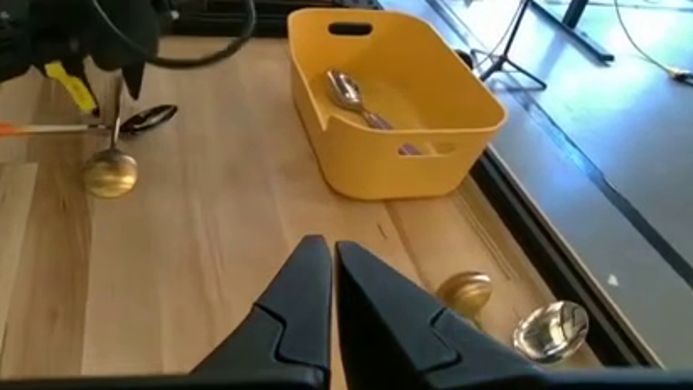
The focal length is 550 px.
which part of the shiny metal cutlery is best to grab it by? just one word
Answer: handle
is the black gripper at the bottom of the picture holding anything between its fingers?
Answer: no, it's empty
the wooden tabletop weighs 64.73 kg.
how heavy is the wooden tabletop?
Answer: 64.73 kg
What's the range from the camera to the yellow bin at (392, 98)? Tell me briefly.
Answer: The depth of the yellow bin at (392, 98) is 0.564 meters.
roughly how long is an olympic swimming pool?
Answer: 50 metres
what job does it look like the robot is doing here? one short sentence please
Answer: it looks like it's collecting spoons into a yellow bin.
